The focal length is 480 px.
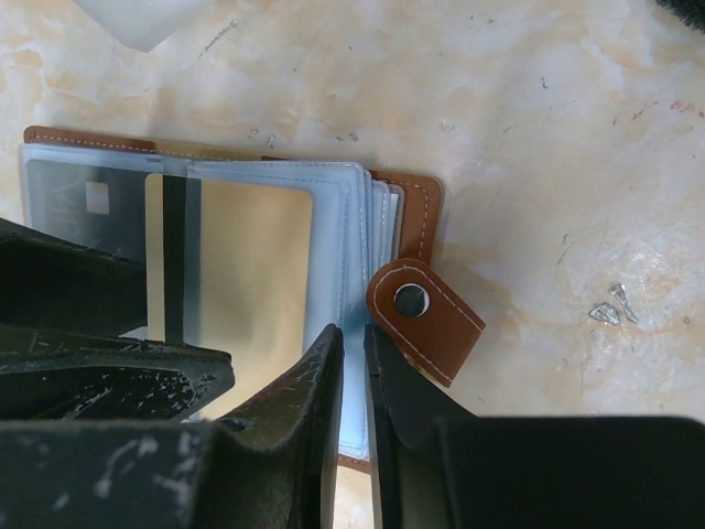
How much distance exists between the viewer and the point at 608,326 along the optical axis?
13.2 centimetres

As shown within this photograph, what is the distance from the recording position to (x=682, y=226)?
12.1cm

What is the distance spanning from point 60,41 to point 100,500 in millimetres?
197

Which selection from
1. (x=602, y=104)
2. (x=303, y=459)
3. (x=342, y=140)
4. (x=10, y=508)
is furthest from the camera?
(x=342, y=140)

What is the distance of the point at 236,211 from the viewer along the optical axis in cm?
14.9

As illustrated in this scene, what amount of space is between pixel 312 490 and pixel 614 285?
102 mm

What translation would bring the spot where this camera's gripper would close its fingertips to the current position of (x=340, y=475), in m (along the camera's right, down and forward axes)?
(-0.005, 0.056, 0.026)

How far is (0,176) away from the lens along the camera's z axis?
0.659 feet

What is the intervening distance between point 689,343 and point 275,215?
12.3 centimetres

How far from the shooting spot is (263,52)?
150 mm

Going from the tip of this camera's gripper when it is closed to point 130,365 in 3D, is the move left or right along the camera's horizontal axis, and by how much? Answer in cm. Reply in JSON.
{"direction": "left", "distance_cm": 5.4}

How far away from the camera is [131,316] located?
0.163 meters

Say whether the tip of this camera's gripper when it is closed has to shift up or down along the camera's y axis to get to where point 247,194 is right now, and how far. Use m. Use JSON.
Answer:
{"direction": "up", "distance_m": 0.043}

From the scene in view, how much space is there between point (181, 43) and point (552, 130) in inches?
4.79

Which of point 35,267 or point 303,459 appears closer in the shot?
point 303,459

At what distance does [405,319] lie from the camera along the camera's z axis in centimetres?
13.0

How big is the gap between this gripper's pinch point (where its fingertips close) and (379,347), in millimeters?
29

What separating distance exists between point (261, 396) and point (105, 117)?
0.138 meters

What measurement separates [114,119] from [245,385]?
0.351 feet

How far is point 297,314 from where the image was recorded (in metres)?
0.152

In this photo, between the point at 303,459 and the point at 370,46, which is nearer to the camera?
the point at 303,459

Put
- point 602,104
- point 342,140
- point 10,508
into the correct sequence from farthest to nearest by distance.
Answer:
1. point 342,140
2. point 602,104
3. point 10,508

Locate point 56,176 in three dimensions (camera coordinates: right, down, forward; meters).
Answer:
(-0.105, -0.031, 0.172)

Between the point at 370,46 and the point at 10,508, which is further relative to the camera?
the point at 370,46

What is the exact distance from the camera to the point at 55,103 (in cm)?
18.3

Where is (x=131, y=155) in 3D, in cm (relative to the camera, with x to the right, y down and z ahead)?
(-7.4, -3.6, 16.1)

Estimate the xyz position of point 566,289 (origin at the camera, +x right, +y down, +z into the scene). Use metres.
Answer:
(0.062, 0.007, 0.134)
